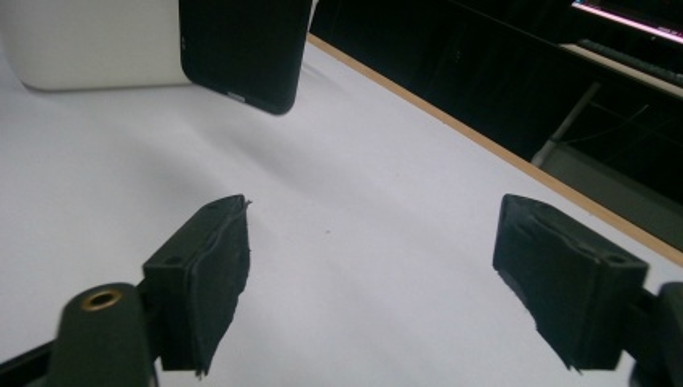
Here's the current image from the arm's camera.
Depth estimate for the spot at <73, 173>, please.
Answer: Roughly 21.5 cm.
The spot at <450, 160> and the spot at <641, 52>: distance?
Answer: Roughly 143.3 cm.
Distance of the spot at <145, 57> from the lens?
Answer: Roughly 29.6 cm.
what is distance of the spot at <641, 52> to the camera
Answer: Roughly 129.1 cm.
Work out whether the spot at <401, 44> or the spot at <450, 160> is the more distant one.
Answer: The spot at <401, 44>.
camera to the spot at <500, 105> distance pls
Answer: Roughly 172.7 cm.
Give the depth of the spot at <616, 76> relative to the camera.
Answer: Roughly 88.8 cm.
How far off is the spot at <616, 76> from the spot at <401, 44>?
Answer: Roughly 81.6 cm.
